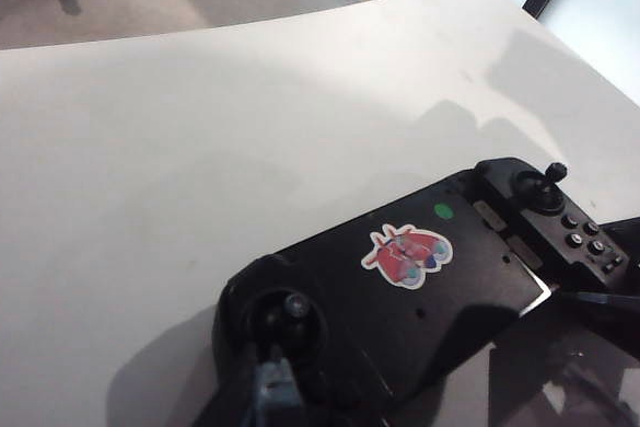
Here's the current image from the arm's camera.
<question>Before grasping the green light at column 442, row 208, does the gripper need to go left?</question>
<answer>no</answer>
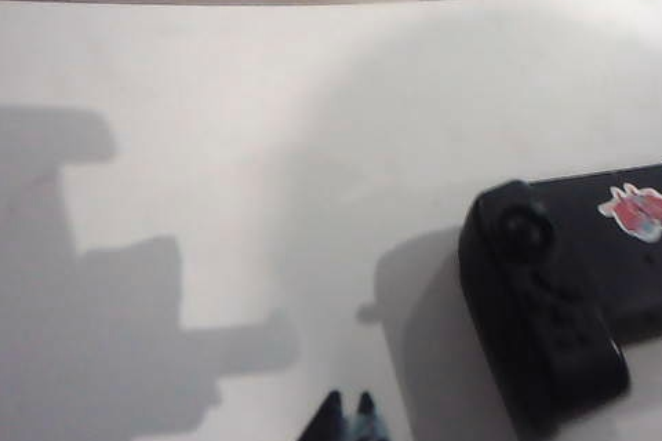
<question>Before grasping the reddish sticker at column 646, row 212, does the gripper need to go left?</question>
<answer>no</answer>
